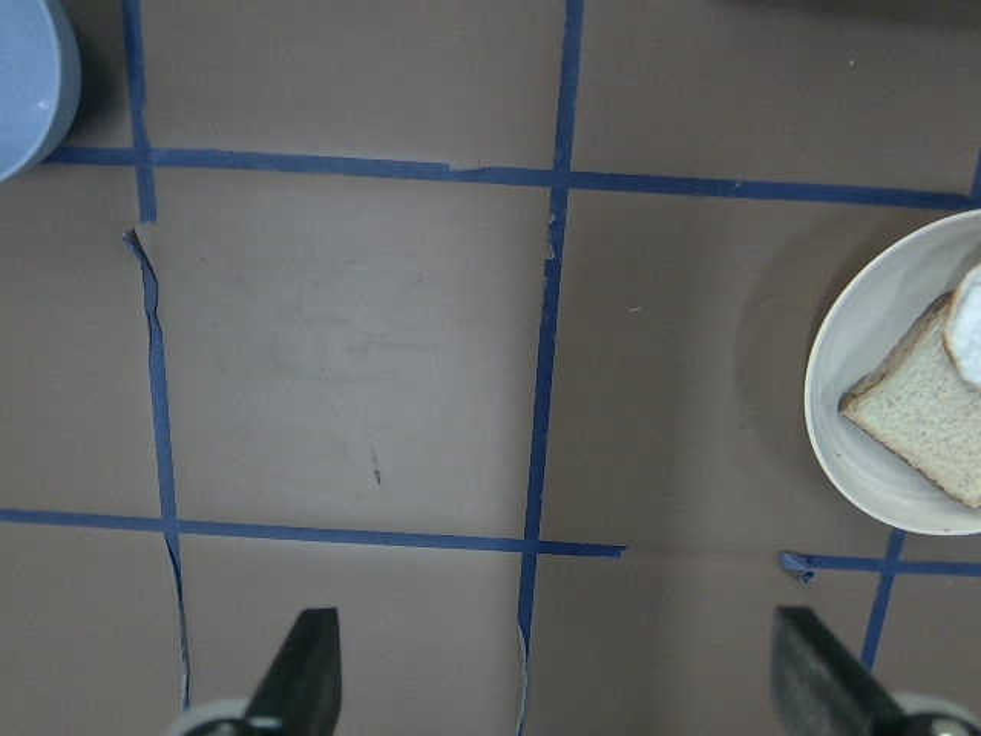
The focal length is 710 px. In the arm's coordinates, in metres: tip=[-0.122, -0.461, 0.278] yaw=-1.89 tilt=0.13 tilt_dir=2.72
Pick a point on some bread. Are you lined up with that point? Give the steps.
Bread: at (914, 402)
Going straight down, the gripper lands at: (522, 352)
Offset right in the image ≈ 0.230 m
Offset up in the image ≈ -0.030 m
Image right, in the arm's axes = (cos(yaw), sin(yaw)) = (cos(-1.89), sin(-1.89)) = (-0.314, -0.949)
Image up, in the arm's axes = (-sin(yaw), cos(yaw)) = (0.949, -0.314)
Move = offset right * image right + offset up * image up = 0.230 * (-0.314, -0.949) + (-0.030) * (0.949, -0.314) = (-0.101, -0.209) m
Target = tip + move = (-0.122, -0.461) + (-0.101, -0.209) = (-0.223, -0.670) m
Distance to move = sqrt((-0.101)^2 + (-0.209)^2) = 0.232 m
Lined up (within 0.02 m)? 0.232 >= 0.02, so no
